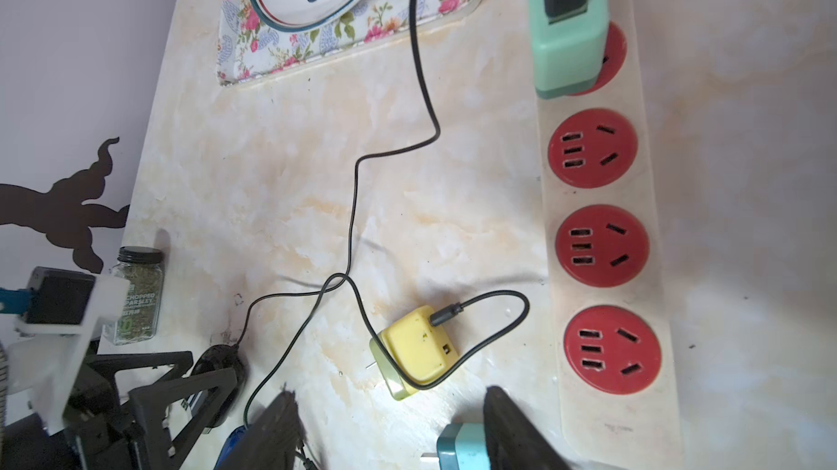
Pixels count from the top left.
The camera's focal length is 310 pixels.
The green adapter remains still. In the picture, must the power strip travel down or up to get to it? up
Would moving right or moving left take the gripper away from the power strip? left
Would the fingers be to the left of the green adapter in this picture? Write 1 for yes and 0 for no. 1
Is a 1.2 inches forward movement of the gripper going to overshoot the power strip with the fingertips? Write 1 for yes and 0 for no. 0
